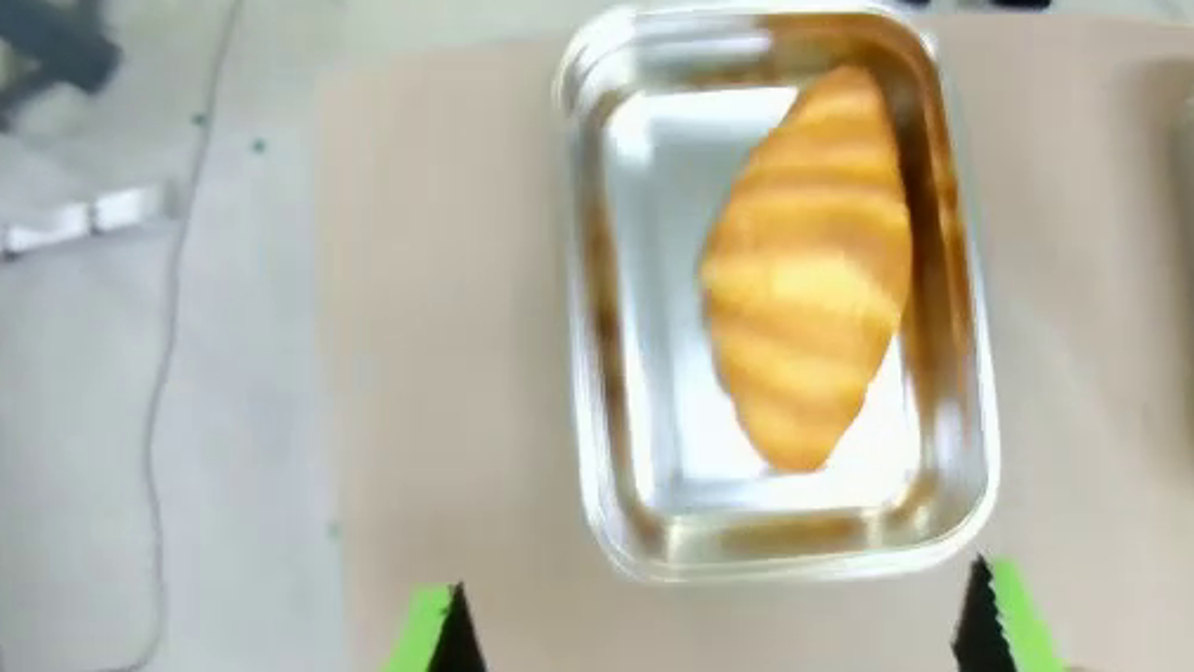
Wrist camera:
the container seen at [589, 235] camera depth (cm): 27.4
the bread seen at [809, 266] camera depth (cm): 26.3
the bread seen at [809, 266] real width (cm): 7.0
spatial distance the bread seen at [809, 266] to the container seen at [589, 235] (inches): 2.8
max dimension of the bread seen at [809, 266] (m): 0.135
